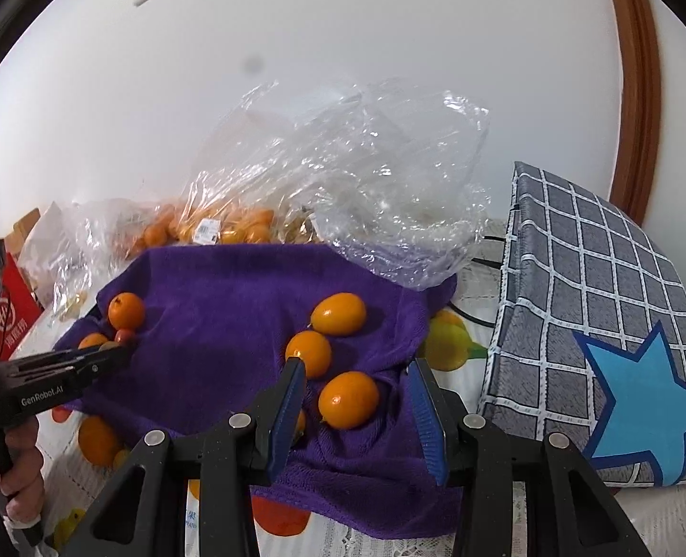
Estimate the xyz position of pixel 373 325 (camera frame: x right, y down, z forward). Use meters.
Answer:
(0.024, 0.037, 0.229)

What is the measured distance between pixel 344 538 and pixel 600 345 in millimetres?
221

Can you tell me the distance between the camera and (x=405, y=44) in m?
0.296

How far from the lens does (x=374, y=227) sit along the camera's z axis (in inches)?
10.73

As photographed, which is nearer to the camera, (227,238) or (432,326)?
(432,326)

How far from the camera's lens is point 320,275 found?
0.910 ft

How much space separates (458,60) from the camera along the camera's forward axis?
29.4cm

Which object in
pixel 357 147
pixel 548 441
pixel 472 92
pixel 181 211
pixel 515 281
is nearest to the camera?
pixel 548 441

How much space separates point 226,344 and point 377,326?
12.6cm

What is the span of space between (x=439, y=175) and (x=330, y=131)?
5.97 inches

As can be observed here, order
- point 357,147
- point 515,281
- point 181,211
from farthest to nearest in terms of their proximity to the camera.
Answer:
point 181,211 → point 357,147 → point 515,281

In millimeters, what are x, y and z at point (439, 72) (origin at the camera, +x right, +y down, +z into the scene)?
(127, -283, 311)

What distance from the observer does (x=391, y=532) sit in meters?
0.103

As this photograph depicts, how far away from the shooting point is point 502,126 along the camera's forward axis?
0.335m

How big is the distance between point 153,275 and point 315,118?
28.9 cm

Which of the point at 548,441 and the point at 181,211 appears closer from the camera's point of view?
the point at 548,441

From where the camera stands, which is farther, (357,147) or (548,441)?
(357,147)

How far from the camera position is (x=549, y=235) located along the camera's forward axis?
220 millimetres

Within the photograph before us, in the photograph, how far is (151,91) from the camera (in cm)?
35.9

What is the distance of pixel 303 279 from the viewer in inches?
11.10

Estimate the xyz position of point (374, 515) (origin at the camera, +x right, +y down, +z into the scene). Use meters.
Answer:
(0.013, 0.106, 0.099)

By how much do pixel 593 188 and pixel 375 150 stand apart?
397mm

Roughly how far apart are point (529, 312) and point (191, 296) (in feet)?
1.041
